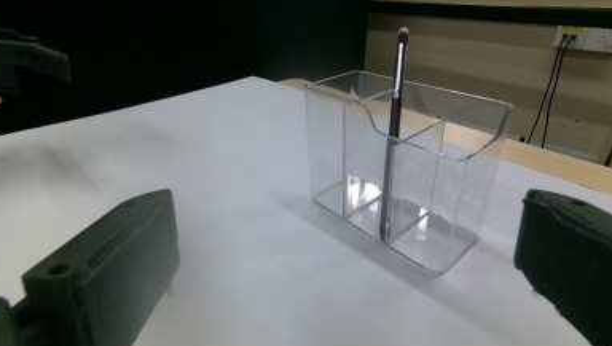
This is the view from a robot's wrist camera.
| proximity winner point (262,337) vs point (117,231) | Point (117,231) |
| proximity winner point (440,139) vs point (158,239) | Point (158,239) |
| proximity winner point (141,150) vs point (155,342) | Point (155,342) |
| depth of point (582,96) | 116.4 centimeters |
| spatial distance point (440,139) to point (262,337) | 16.9 centimeters |
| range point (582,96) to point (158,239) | 149.4 centimeters |
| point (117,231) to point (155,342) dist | 15.9 centimeters |
